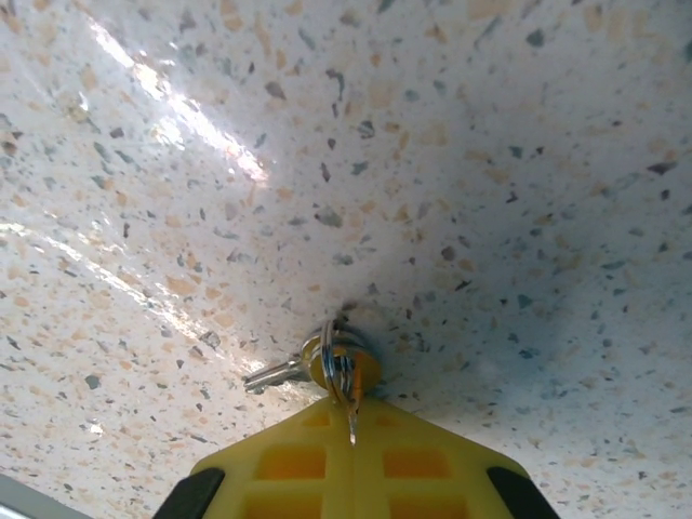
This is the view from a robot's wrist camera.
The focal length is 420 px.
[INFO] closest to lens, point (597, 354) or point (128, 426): point (597, 354)
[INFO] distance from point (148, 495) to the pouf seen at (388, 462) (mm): Pouf not found
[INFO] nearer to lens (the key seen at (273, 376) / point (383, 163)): point (383, 163)
